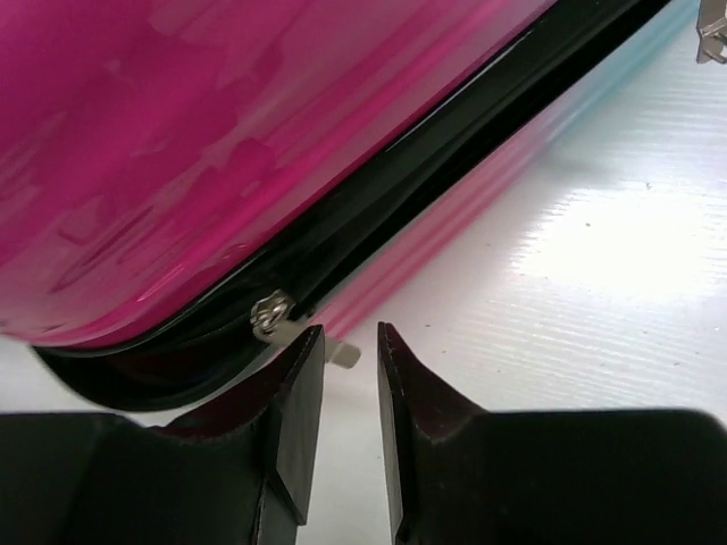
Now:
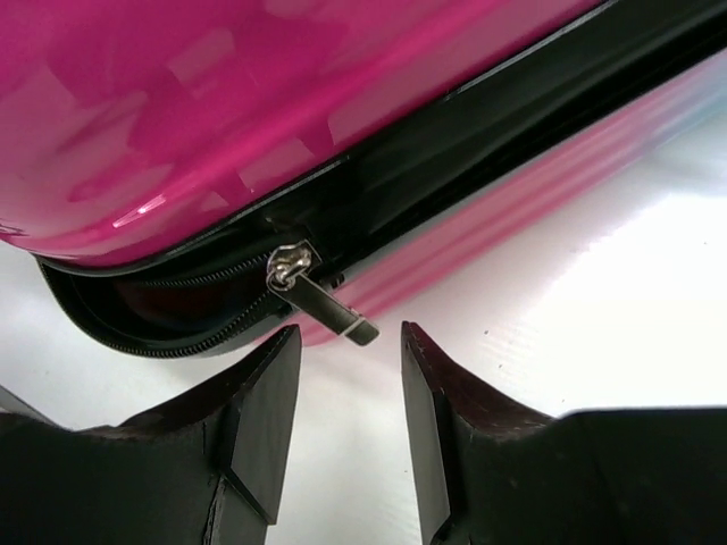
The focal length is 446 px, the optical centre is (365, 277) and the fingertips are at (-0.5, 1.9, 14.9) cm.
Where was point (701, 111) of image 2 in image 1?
[587, 108]
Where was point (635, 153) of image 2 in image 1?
[533, 156]
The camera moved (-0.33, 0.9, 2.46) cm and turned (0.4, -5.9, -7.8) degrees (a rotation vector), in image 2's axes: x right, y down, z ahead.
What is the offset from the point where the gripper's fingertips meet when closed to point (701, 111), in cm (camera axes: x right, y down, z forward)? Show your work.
In image 1: (587, 108)
Lens distortion: too large to triangulate
Depth ≈ 20.8 cm
Right of the camera ≈ 16.0 cm
Down from the camera ≈ -7.9 cm
Offset = (right, down, depth) − fingertips = (16.0, -7.9, 20.8) − (-0.5, 1.9, 14.9) = (16.5, -9.8, 5.9) cm
Would the fingertips close on that exact spot? no
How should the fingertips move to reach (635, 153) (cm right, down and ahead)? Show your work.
In image 1: (533, 156)
Lens distortion: small, but there's too little parallax to triangulate reliably
Depth ≈ 21.6 cm
Right of the camera ≈ 13.3 cm
Down from the camera ≈ -6.1 cm
Offset = (right, down, depth) − fingertips = (13.3, -6.1, 21.6) − (-0.5, 1.9, 14.9) = (13.8, -8.0, 6.7) cm
Would the fingertips close on that exact spot? no
